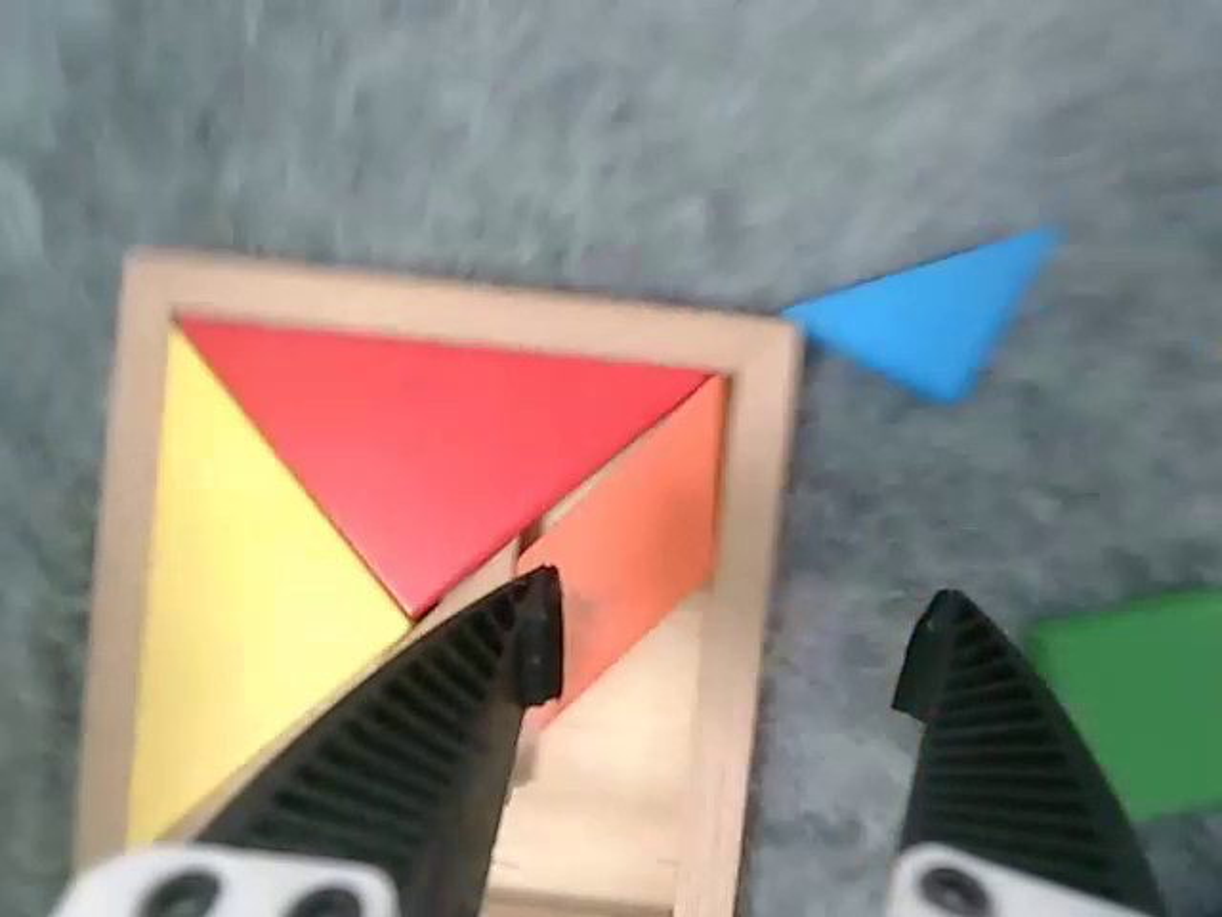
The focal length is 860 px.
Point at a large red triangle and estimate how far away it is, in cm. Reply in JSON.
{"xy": [428, 430], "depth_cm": 15.3}
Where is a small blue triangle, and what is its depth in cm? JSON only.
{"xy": [934, 314], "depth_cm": 14.8}
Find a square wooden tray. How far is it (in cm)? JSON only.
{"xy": [758, 480], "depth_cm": 15.1}
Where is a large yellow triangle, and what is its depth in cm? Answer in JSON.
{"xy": [230, 554], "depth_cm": 15.4}
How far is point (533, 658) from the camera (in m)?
0.113
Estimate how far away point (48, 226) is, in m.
0.164
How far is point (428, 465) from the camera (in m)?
0.153
